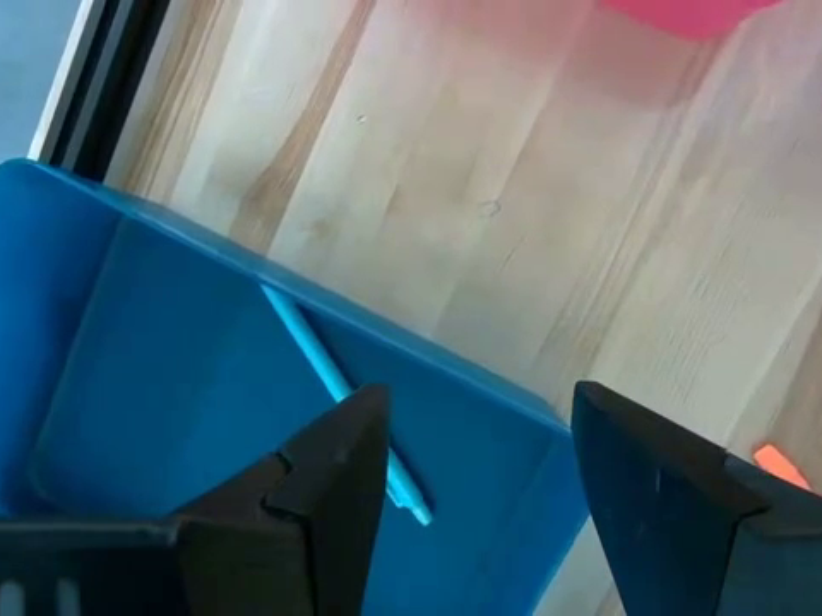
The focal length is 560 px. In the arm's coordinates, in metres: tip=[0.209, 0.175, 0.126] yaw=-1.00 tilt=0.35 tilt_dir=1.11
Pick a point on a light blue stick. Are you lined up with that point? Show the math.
Light blue stick: pixel (405, 493)
Spot straight below the gripper: (522, 342)
Error right in the picture ≈ -0.051 m
Error up in the picture ≈ -0.068 m
Picture right, in the arm's axes = (cos(yaw), sin(yaw)) = (cos(-1.00), sin(-1.00)) = (0.540, -0.841)
Picture up, in the arm's axes = (-sin(yaw), cos(yaw)) = (0.841, 0.540)
Move = error right × picture right + error up × picture up = -0.051 × (0.540, -0.841) + (-0.068) × (0.841, 0.540) = (-0.085, 0.006) m
Goal = tip + move = (0.209, 0.175) + (-0.085, 0.006) = (0.124, 0.181) m
Distance to move = √((-0.085)² + 0.006²) = 0.085 m
Lined up (within 0.02 m)? 0.085 ≥ 0.02, so no
